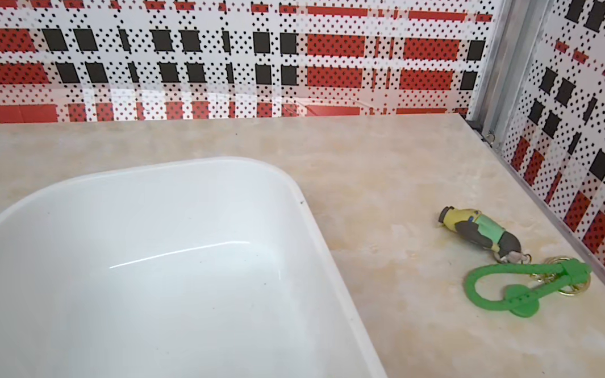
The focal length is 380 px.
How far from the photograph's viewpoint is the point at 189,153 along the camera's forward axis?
1.348 ft

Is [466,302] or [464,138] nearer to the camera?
[466,302]

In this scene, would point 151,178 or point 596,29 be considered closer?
point 151,178

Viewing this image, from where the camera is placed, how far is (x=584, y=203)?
14.71 inches

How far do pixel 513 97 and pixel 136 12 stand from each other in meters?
0.451

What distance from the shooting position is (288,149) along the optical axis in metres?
0.418

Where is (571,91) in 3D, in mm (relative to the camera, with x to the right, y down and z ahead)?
(279, -92, 391)

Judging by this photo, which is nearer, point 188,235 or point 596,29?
point 188,235

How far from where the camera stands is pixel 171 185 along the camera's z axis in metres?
0.261

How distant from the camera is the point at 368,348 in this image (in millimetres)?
150

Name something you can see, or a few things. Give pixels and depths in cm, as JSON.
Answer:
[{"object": "box", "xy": [165, 336], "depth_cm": 23.0}]

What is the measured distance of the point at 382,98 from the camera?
1.670 ft

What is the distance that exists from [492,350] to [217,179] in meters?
0.206

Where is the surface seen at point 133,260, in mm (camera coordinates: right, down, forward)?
(-122, 50, 282)

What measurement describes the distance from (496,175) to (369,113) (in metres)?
0.190

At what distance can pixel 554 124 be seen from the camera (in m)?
0.415

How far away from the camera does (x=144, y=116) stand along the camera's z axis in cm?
50.0

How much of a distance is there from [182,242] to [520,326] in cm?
24.3
